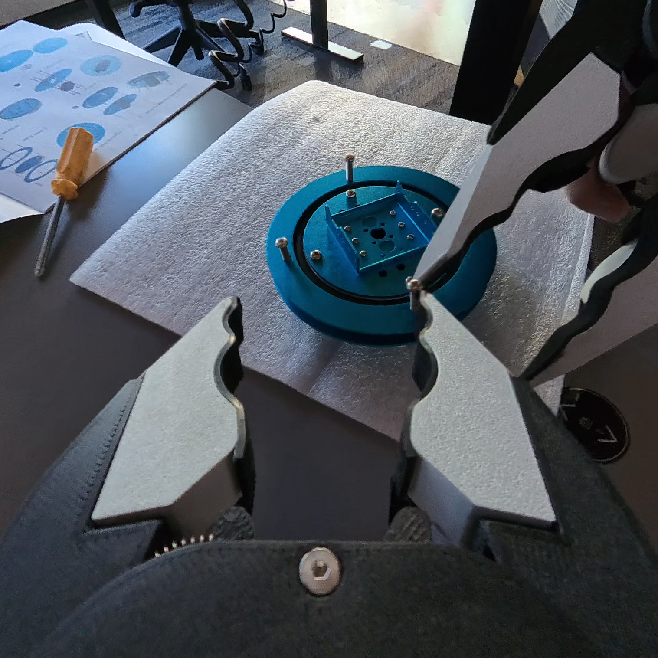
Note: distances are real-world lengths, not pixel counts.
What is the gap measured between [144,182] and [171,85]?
14.9cm

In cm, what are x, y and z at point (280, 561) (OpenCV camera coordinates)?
(-0.7, 3.4, 5.1)

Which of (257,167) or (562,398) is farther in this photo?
(257,167)

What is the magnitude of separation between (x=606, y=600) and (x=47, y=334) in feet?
0.85

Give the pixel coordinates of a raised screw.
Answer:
(413, 286)

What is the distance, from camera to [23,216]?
257 millimetres

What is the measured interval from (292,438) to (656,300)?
15.3 centimetres

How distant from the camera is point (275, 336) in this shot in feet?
0.63

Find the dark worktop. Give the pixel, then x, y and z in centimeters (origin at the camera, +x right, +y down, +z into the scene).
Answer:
(4,361), at (-18.1, 1.8, 19.7)

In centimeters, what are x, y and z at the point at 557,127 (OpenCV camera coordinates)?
(8.3, -7.3, 12.6)

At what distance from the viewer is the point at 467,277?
17.1 centimetres

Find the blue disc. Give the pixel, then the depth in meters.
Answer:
(320, 307), 0.165 meters

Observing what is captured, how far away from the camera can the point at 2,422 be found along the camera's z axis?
0.18 m

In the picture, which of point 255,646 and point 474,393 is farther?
point 474,393

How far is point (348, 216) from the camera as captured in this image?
192mm

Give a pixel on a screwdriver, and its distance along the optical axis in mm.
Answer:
(61,186), 256 mm

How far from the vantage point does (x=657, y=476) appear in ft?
0.48

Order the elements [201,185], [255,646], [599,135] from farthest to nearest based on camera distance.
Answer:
[201,185], [599,135], [255,646]

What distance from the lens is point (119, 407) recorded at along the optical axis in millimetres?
83

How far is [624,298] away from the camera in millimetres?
126

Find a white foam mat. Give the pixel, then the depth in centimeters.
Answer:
[194,226], 24.2 centimeters

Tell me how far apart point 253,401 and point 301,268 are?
71 mm
